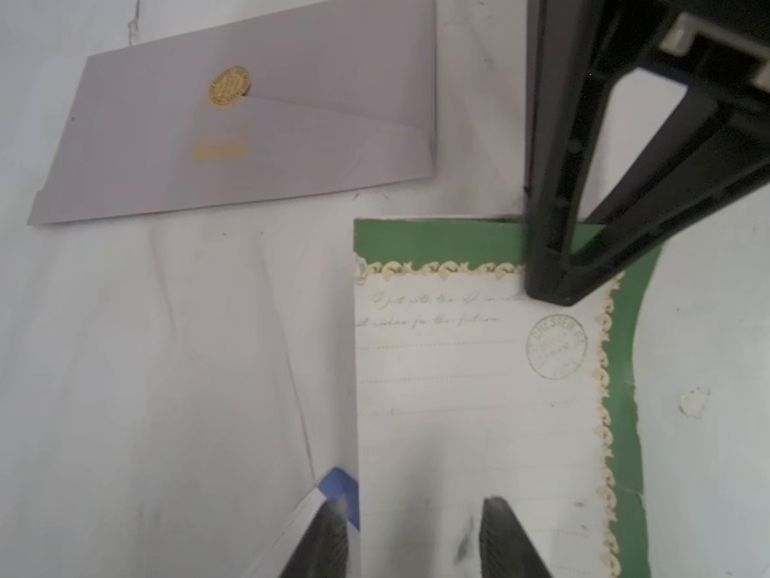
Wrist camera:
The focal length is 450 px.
Lining the jaws up with the grey envelope at (240, 107) requires a translation of 90 mm to the left and 56 mm up.
Laterally, the letter paper at (473, 401) lies away from the gripper tips by 17 mm to the right.
By my estimate, the grey envelope at (240, 107) is 230 mm from the camera.
Measured along the approach axis, the fingertips are short of the letter paper at (473, 401) by 38 mm.
